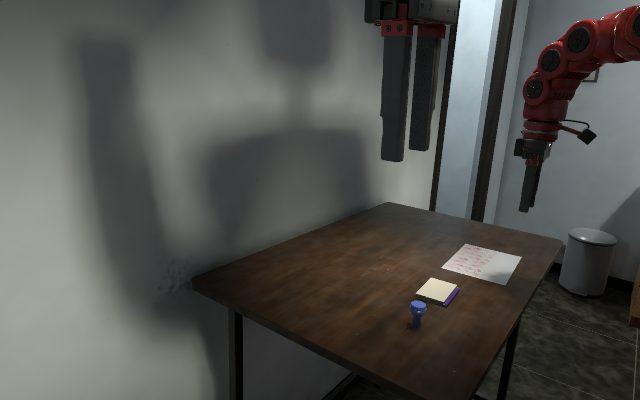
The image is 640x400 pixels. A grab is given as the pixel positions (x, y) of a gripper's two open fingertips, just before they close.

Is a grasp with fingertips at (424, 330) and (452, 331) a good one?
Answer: No

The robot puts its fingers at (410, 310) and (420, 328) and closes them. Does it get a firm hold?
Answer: Yes

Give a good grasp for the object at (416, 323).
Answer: [[403, 316], [430, 321]]

